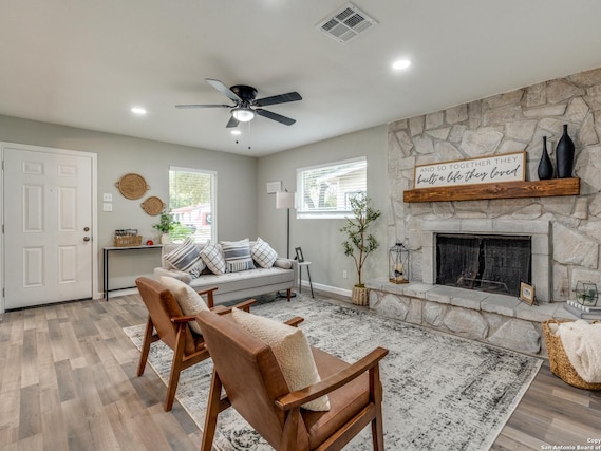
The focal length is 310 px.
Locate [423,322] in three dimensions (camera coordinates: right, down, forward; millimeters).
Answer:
(1363, 1083, 3490)

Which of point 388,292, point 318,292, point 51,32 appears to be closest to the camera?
point 51,32

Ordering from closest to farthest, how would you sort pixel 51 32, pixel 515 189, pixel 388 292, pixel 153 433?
1. pixel 153 433
2. pixel 51 32
3. pixel 515 189
4. pixel 388 292

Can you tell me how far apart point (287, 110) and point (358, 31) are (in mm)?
1652

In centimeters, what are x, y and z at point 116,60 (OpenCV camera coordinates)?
(-153, -137, 253)

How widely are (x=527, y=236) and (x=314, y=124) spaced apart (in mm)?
2805

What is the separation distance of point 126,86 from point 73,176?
2.15 meters

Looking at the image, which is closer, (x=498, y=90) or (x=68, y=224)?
(x=498, y=90)

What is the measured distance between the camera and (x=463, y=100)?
350 cm

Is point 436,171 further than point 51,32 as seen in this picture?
Yes

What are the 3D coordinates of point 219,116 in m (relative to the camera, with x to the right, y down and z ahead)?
(-1.04, -1.38, 3.91)

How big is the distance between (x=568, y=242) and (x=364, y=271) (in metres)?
2.32

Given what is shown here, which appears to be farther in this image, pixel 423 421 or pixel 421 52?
pixel 421 52

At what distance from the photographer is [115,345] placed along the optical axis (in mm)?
2917

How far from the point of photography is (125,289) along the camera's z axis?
479 cm

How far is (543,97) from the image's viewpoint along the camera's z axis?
121 inches

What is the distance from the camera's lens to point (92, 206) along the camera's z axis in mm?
4496

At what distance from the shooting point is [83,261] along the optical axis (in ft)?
14.6

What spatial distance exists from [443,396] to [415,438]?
53 centimetres

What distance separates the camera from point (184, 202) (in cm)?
550

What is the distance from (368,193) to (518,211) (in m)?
1.84

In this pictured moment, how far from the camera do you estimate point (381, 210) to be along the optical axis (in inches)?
172

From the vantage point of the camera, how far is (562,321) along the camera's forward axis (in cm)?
255
